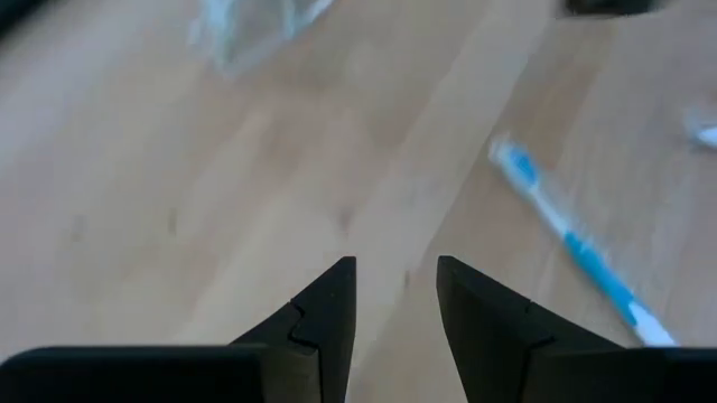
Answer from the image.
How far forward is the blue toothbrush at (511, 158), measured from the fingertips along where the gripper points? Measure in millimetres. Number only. 120
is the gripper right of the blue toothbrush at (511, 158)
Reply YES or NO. NO
